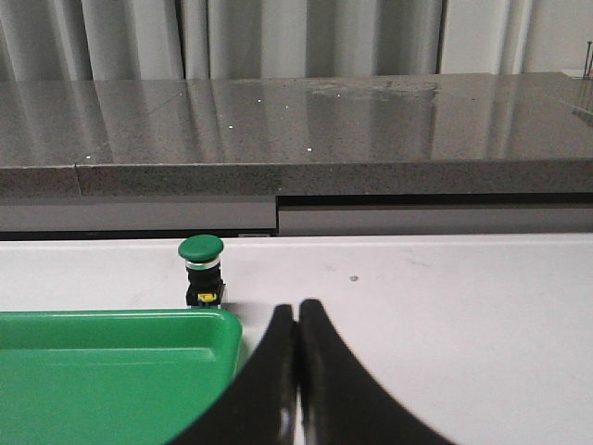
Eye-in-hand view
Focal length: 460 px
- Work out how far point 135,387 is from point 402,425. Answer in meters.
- about 0.33m
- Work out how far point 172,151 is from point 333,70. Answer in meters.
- about 0.71m
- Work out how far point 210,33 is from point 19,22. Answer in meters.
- about 0.46m
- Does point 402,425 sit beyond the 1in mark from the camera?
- yes
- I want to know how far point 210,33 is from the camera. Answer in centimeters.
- about 107cm
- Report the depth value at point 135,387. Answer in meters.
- about 0.35m
